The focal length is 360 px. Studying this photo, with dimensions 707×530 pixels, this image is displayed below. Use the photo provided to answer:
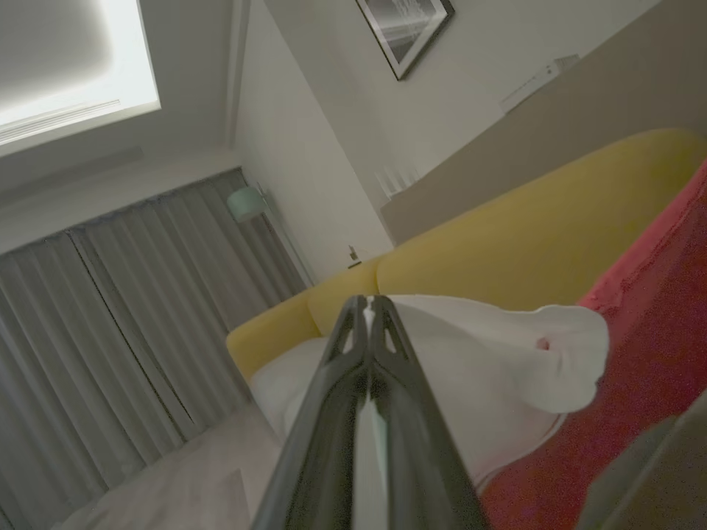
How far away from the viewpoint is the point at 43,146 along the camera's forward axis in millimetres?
2509

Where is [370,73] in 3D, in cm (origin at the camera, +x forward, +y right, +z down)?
(188.9, 9.1, -99.1)

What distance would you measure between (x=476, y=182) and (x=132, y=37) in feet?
7.08

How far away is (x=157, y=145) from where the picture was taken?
3.14 metres

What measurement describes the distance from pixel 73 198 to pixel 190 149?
41.37 inches

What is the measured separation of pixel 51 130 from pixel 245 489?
2519mm

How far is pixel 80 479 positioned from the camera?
2.75 meters

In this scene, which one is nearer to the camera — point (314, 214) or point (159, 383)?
point (314, 214)

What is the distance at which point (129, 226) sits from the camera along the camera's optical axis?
3238 millimetres

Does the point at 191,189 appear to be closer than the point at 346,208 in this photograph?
No

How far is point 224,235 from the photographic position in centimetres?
352.0

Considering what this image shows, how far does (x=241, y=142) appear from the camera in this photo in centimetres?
329.7

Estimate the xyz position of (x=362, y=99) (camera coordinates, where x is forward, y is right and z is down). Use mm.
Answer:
(1987, 51, -901)

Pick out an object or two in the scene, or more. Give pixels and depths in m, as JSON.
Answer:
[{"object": "lit ceiling cove", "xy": [44, 66], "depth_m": 2.016}]

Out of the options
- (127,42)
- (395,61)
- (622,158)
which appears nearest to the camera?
(622,158)

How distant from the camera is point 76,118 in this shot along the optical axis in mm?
2402

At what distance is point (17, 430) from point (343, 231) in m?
2.96

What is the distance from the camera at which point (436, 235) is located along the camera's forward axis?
1.18 meters
